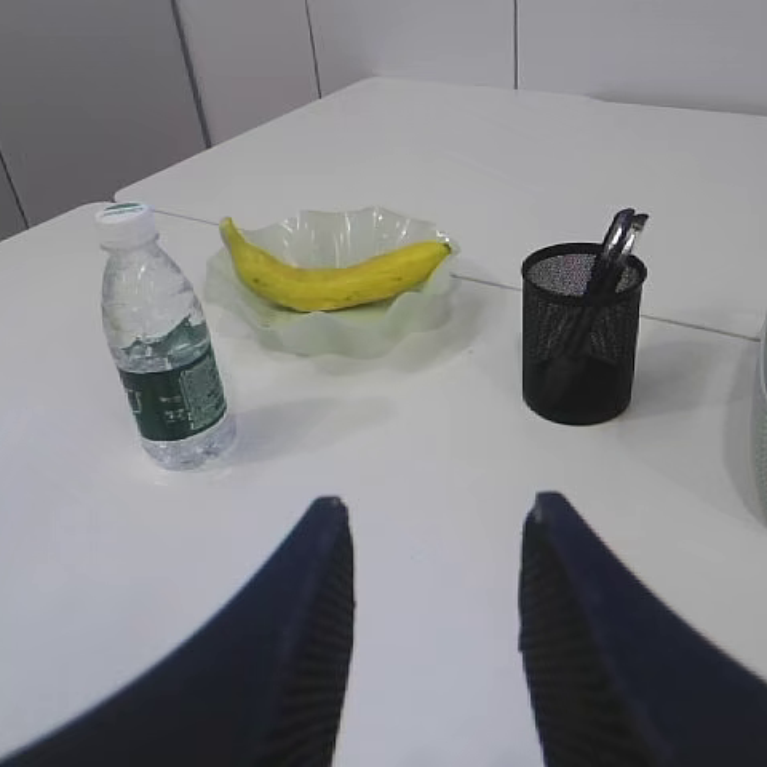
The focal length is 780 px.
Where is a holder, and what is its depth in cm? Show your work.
Position in the image: (580, 334)
Endpoints: (584, 243), (584, 424)
Size in pixels = 424 − 243 = 181 px
Physical size ≈ 12.9 cm
Depth = focal length × physical size / size in pixels = 780 × 12.9 / 181 = 55.6 cm
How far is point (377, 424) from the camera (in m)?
0.566
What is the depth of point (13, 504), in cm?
52.2
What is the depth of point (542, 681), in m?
0.102
